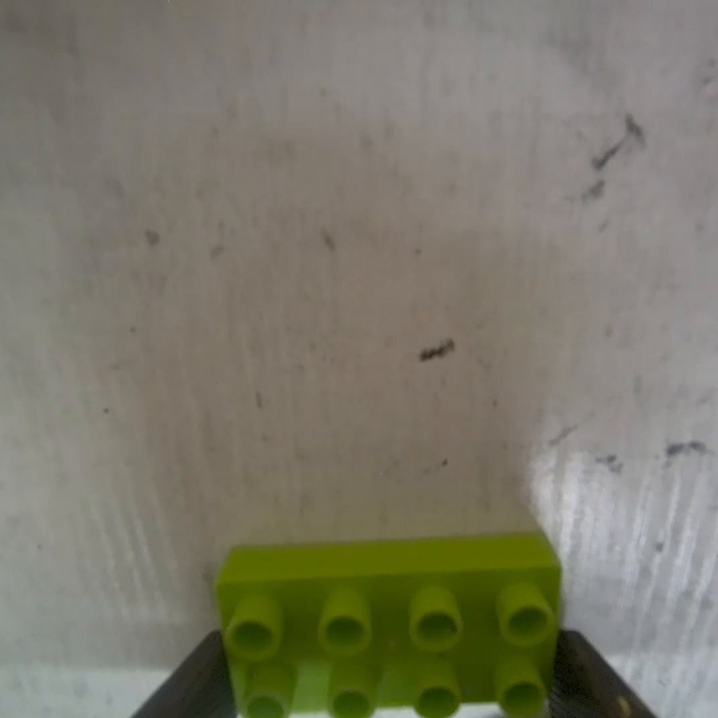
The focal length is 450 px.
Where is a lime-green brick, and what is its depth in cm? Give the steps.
Position in the image: (367, 625)
Opposite edges: (224, 639), (558, 622)
Apparent span = √((558 − 224)² + (639 − 622)²) = 334 px
True span ≈ 5.9 cm
Distance = focal length × true span ÷ apparent span = 450 × 5.9 ÷ 334 = 7.9 cm
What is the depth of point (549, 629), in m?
0.08
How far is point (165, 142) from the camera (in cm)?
6.5
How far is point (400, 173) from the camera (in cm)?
6.7
